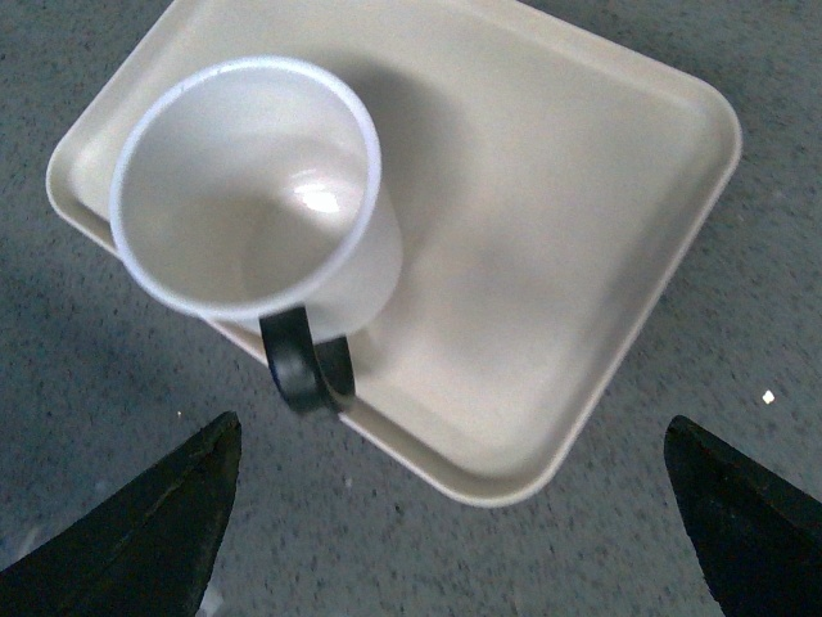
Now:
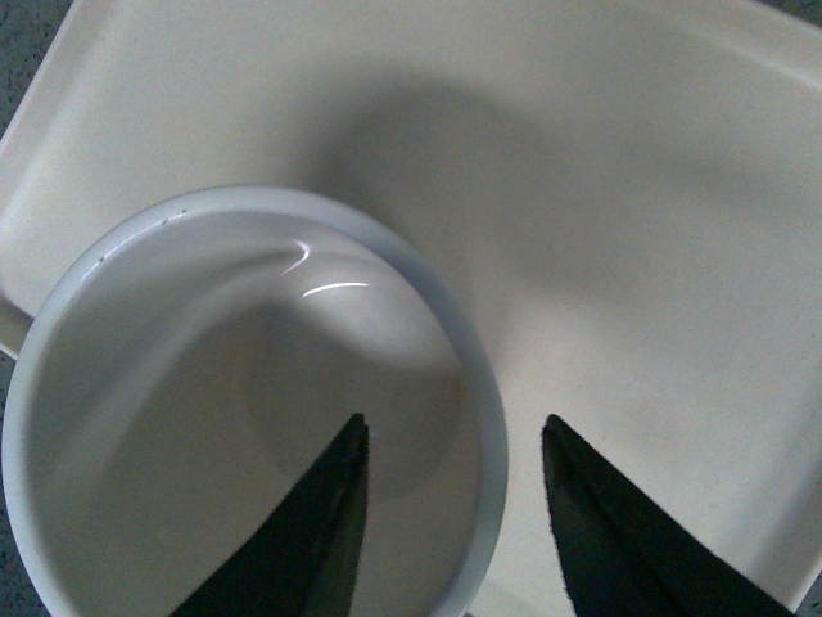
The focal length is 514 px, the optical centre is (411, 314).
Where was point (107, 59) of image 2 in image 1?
[171, 56]
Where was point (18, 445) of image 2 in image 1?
[127, 178]
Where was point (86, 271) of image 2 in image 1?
[175, 95]
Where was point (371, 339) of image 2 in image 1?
[333, 224]
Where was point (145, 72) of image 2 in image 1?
[196, 64]
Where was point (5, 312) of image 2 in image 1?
[80, 211]
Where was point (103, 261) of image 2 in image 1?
[184, 90]
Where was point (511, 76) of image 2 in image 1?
[433, 67]
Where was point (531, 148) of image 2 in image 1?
[443, 109]
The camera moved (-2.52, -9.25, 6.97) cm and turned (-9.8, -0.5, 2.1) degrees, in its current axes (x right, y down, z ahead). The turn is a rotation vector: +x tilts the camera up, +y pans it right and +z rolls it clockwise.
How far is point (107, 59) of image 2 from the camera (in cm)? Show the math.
Same point in image 1: (171, 56)
Lens distortion: small
With the camera's turn undone = (171, 56) rotated by (9.8, 0.5, -2.1) degrees = (139, -54)
Parallax in y = -54 - 59 = -113 px
Pixels from centre = -54 - 314 = -368 px
Depth = (focal length * move down - pixels from centre * move ahead) / parallax = (514 * (-9.25) - (-368) * 6.97) / (-113) = (-4754.5 - (-2564.96)) / (-113) = -2189.54 / (-113) = 19.4 cm
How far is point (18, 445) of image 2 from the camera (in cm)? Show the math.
Same point in image 1: (127, 178)
Lens distortion: small
With the camera's turn undone = (127, 178) rotated by (9.8, 0.5, -2.1) degrees = (109, 91)
Parallax in y = 91 - 445 = -354 px
Pixels from centre = 91 - 314 = -223 px
Depth = (focal length * move down - pixels from centre * move ahead) / parallax = (514 * (-9.25) - (-223) * 6.97) / (-354) = (-4754.5 - (-1554.31)) / (-354) = -3200.19 / (-354) = 9.0 cm
